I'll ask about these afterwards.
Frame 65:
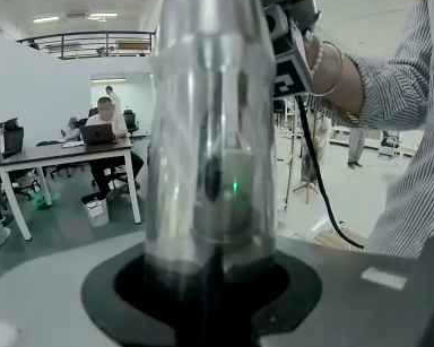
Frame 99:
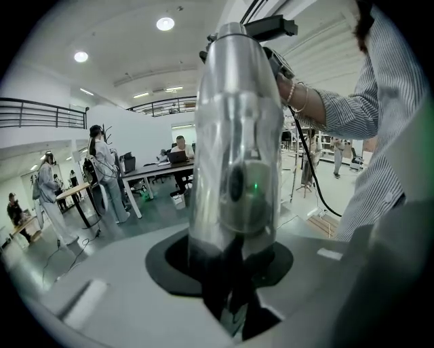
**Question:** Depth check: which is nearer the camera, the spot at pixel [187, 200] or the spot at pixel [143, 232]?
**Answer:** The spot at pixel [143, 232]

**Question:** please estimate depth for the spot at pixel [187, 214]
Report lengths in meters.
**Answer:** 1.513 m

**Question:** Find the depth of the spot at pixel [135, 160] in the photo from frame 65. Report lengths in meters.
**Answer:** 1.800 m

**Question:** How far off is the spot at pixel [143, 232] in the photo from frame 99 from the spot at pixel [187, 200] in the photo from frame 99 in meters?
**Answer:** 0.932 m

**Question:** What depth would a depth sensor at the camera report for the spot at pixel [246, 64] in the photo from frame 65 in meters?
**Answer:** 0.049 m

